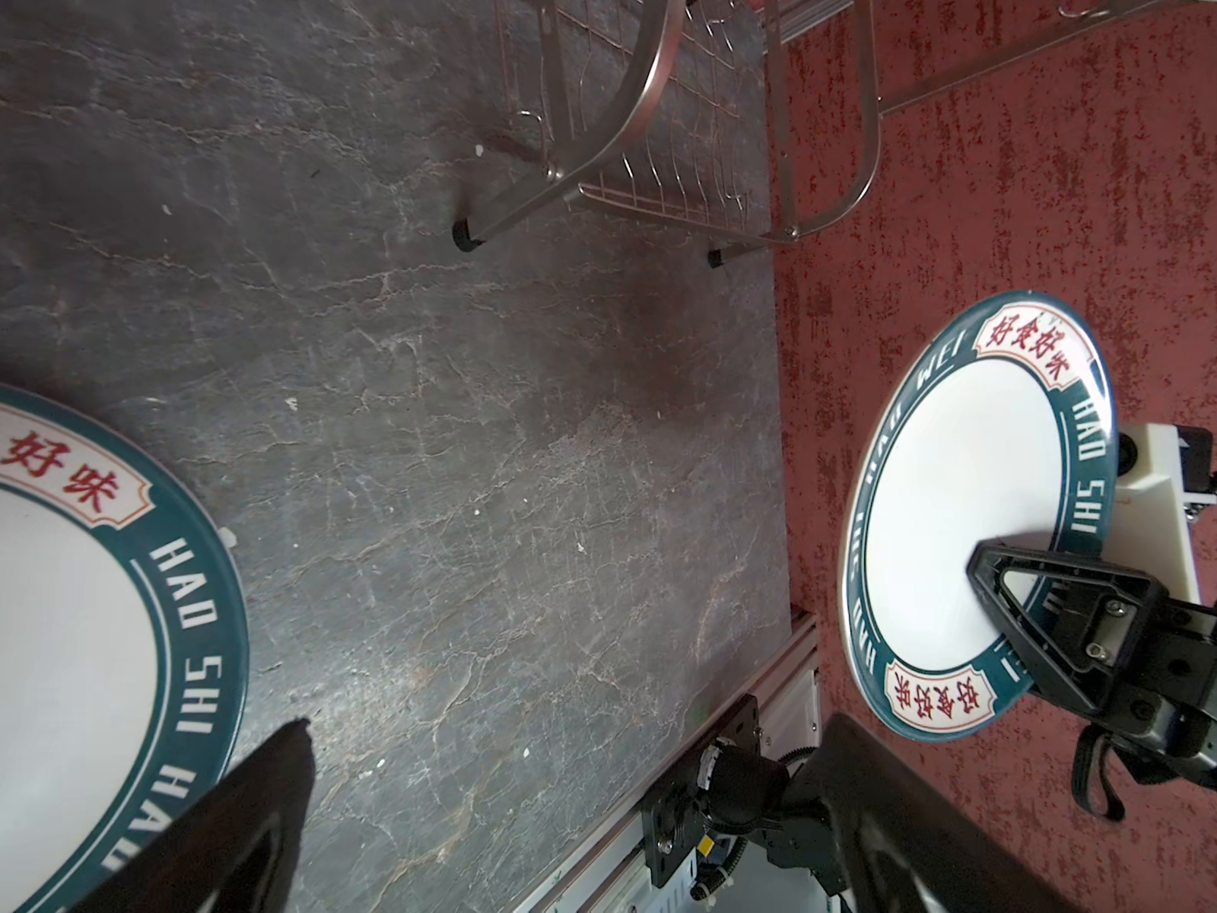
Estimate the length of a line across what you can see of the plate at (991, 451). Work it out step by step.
Physical span ≈ 17.5 cm
Opposite edges: (877, 713), (1076, 314)
Span in pixels = √((1076 − 877)² + (713 − 314)²) = 446 px
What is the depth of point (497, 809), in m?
0.307
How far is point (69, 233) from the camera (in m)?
0.178
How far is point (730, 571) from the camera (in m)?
0.535
